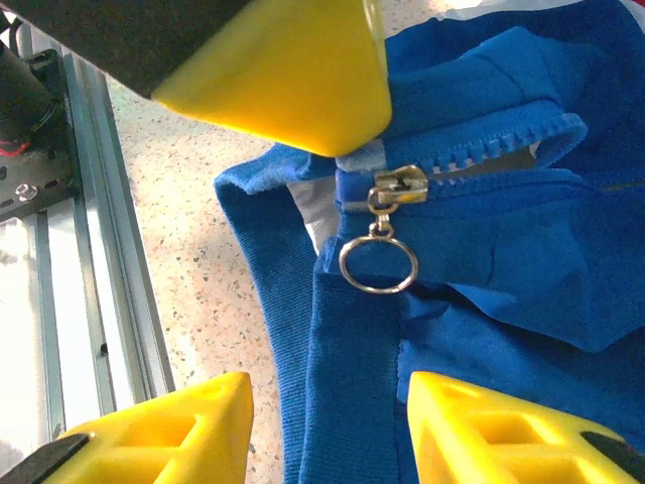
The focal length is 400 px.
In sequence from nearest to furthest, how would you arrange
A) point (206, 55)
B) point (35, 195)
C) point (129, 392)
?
point (206, 55) → point (129, 392) → point (35, 195)

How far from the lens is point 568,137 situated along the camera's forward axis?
0.295ft

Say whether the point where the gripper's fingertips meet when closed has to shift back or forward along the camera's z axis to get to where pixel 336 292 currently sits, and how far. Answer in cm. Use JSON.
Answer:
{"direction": "forward", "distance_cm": 9.1}

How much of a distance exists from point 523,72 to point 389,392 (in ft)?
0.452

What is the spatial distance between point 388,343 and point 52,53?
428 millimetres

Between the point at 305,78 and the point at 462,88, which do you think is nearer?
the point at 305,78

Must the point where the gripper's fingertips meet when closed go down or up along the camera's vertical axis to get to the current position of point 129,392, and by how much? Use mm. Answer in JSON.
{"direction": "down", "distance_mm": 48}

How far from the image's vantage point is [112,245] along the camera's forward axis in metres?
0.273

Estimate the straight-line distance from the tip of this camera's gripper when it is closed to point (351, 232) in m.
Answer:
0.039

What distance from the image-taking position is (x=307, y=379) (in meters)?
0.178

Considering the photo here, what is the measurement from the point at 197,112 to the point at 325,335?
138 millimetres

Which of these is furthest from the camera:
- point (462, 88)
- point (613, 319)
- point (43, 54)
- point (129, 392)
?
point (43, 54)

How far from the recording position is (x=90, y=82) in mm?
371

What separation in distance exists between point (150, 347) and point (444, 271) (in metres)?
0.188

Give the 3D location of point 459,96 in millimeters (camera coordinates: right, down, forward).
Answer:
(29, -32, 83)

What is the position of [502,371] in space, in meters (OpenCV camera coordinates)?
(0.074, 0.052, 0.163)

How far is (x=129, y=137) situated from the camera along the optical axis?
0.325 metres

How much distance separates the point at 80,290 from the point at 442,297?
0.753 feet

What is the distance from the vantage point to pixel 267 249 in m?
0.231

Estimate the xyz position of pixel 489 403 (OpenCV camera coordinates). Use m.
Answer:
(0.031, 0.029, 0.073)

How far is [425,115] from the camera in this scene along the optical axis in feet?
0.268

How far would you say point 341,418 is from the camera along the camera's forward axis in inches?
6.67

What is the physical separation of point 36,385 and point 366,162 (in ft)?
0.830

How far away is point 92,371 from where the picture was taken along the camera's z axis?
230mm

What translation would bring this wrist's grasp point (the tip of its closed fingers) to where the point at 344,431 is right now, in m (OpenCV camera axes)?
(0.007, 0.044, 0.074)

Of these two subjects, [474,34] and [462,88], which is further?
[474,34]
